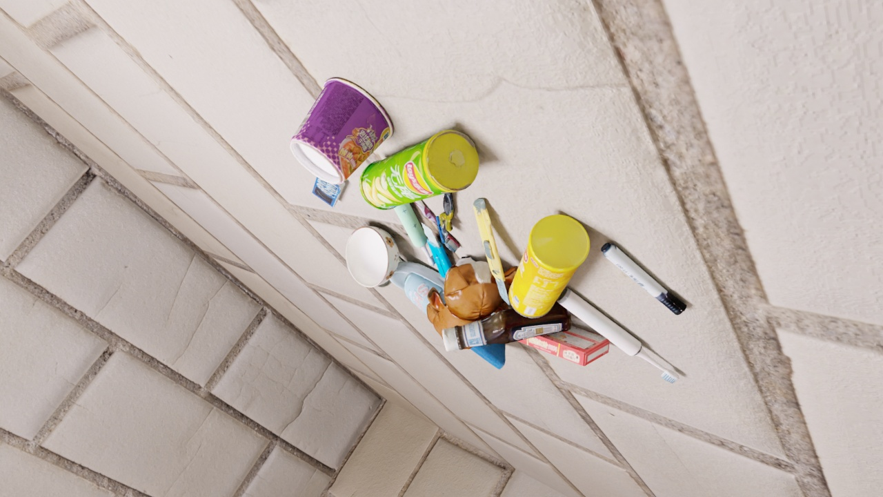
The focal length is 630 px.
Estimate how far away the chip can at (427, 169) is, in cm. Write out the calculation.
Edge pixels: (365, 200), (477, 149)
Real size parallel to the image plane ≈ 15.8 cm
Size in pixels = √((477 − 365)² + (200 − 149)²) = 123 px
Distance from the camera = focal length × real size / size in pixels = 630 × 15.8 / 123 = 80.9 cm
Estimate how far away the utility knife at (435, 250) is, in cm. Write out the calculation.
Edge pixels: (421, 223), (447, 272)
Real size parallel to the image plane ≈ 9.3 cm
Size in pixels = √((447 − 421)² + (272 − 223)²) = 55 px
Distance from the camera = focal length × real size / size in pixels = 630 × 9.3 / 55 = 106.5 cm
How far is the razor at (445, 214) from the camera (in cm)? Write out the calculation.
Edge pixels: (449, 193), (443, 240)
Real size parallel to the image plane ≈ 6.8 cm
Size in pixels = √((449 − 443)² + (240 − 193)²) = 47 px
Distance from the camera = focal length × real size / size in pixels = 630 × 6.8 / 47 = 91.1 cm
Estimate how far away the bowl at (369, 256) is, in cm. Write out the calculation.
Edge pixels: (372, 226), (372, 287)
Real size parallel to the image plane ≈ 11.5 cm
Size in pixels = 287 − 226 = 61 px
Distance from the camera = focal length × real size / size in pixels = 630 × 11.5 / 61 = 118.8 cm
